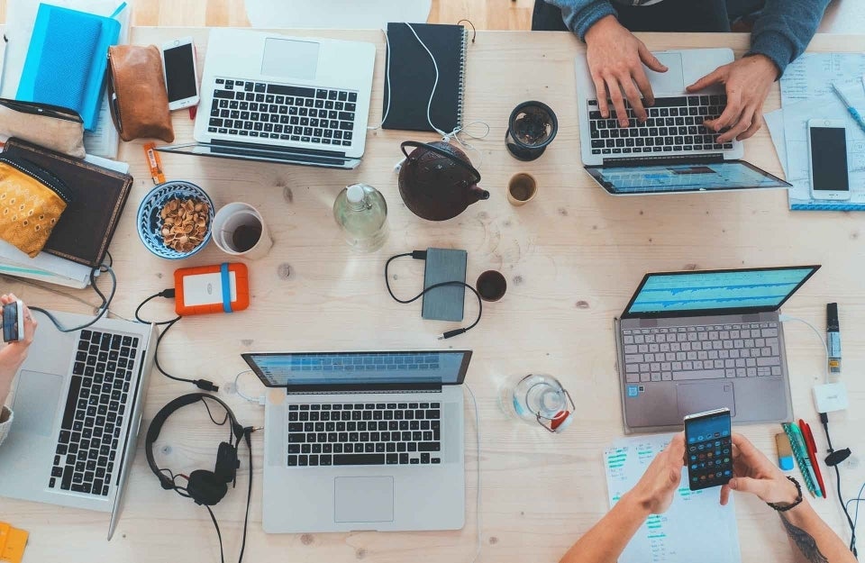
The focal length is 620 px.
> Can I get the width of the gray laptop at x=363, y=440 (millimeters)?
338 mm
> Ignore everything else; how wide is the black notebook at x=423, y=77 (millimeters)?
150 mm
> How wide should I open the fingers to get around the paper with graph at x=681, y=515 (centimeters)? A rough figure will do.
21 cm
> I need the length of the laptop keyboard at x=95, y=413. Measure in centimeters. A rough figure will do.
27 cm
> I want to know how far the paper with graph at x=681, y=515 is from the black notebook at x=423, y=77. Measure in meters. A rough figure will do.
0.91 m
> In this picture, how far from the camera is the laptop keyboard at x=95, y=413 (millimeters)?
1042 mm
